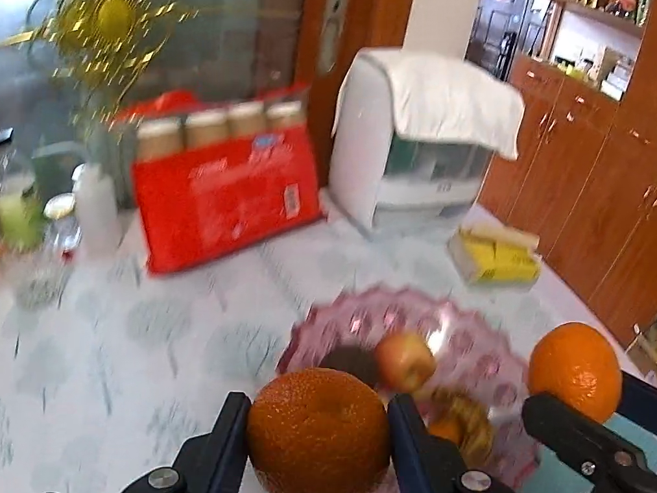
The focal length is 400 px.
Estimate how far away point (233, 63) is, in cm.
56.4
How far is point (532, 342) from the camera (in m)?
0.523
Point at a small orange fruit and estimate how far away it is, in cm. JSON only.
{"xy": [573, 362], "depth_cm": 12.3}
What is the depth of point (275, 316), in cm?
49.3
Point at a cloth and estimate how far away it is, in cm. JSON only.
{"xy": [443, 99], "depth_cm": 49.0}
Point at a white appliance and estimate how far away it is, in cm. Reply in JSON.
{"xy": [389, 181], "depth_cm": 55.6}
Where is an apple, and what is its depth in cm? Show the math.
Position in the image: (404, 357)
Edges: (388, 333), (419, 388)
Size in the image = √((419 − 388)² + (388 − 333)²) = 63 px
Real size ≈ 6.7 cm
Depth = focal length × real size / size in the image = 400 × 6.7 / 63 = 42.5 cm
